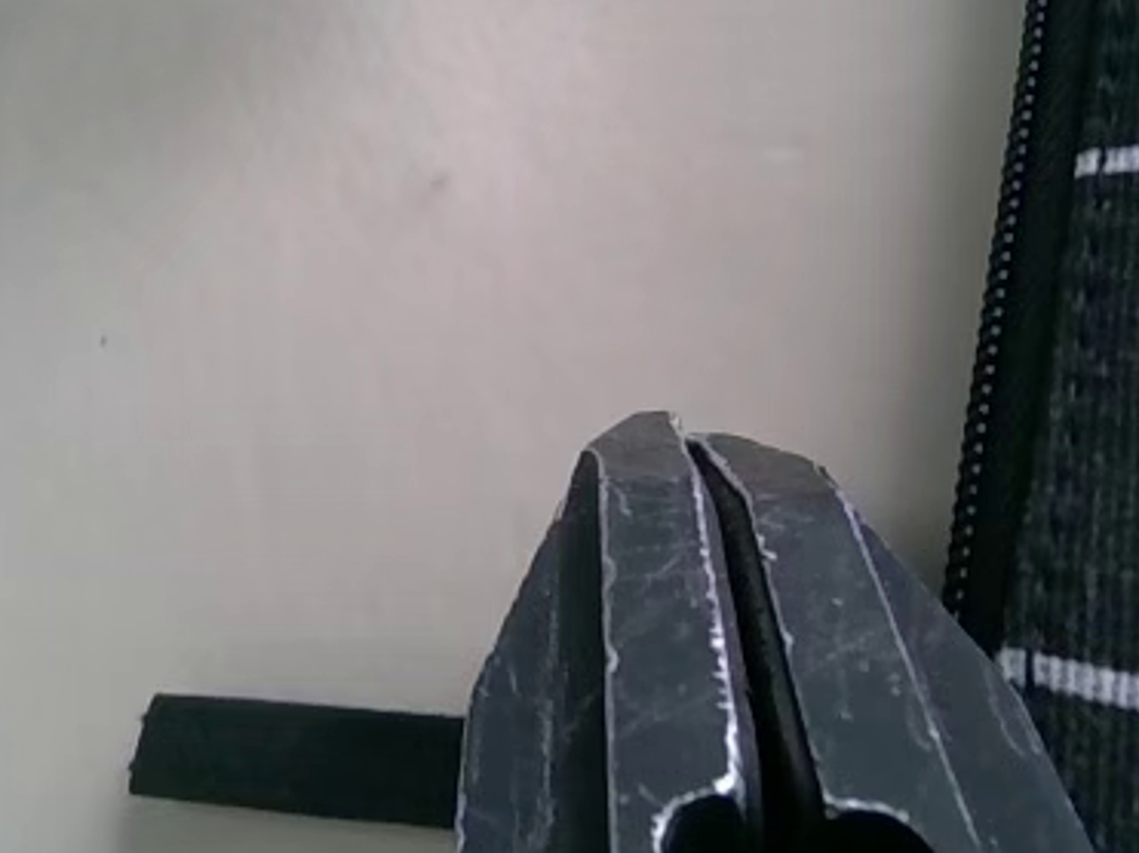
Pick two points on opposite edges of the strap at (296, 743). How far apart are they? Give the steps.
Real size ≈ 1.1 cm
Opposite edges: (290, 815), (300, 702)
Apparent size = √((300 - 290)² + (815 - 702)²) = 113 px
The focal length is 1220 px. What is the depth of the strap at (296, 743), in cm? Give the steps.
Distance from the camera = focal length · real size / apparent size = 1220 · 1.1 / 113 = 11.9 cm
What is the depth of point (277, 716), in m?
0.126
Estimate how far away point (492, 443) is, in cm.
13.2
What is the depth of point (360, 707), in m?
0.125
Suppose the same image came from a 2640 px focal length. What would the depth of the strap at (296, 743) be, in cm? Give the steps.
Distance from the camera = focal length · real size / apparent size = 2640 · 1.1 / 113 = 25.7 cm
